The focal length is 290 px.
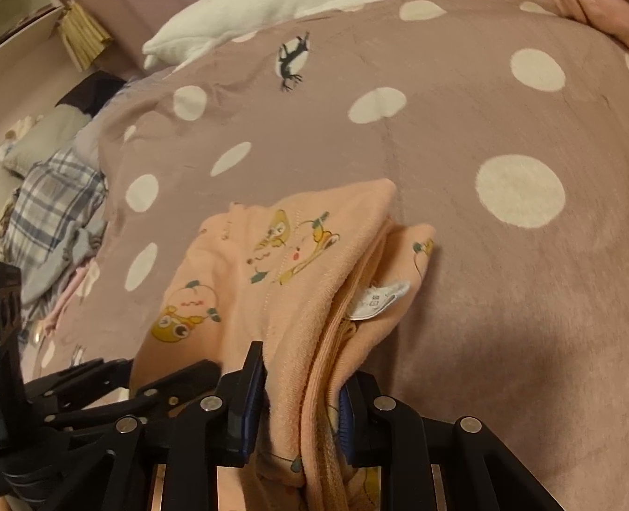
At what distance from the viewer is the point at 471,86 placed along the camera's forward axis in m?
0.229

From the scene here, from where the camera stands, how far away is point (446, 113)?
22.7cm

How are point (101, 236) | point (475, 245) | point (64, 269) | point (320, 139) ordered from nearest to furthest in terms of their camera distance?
point (475, 245) → point (320, 139) → point (64, 269) → point (101, 236)

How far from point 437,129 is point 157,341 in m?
0.274

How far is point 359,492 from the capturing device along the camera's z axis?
72 millimetres

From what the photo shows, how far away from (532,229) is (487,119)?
0.129m

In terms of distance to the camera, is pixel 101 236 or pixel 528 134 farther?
pixel 101 236

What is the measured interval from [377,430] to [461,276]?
99 mm

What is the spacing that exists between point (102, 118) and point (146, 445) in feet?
3.473

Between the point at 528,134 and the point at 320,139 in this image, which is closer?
the point at 528,134

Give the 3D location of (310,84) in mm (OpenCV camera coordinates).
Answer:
(-3, -233, 341)

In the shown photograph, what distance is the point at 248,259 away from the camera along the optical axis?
176mm

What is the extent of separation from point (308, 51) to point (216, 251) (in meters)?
0.325

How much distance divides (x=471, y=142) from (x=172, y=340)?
0.262 metres

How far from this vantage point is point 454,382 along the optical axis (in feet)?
0.363

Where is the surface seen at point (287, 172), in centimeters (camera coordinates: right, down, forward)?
(-2.7, -8.5, 28.4)

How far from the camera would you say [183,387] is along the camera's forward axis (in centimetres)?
13.1

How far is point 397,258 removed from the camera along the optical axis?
12.0 centimetres

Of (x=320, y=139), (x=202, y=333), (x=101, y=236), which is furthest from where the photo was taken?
(x=101, y=236)

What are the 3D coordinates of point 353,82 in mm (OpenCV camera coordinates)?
(50, -213, 306)

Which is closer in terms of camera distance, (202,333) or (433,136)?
(202,333)

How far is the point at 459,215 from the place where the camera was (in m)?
0.160

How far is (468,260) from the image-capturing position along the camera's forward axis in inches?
5.51
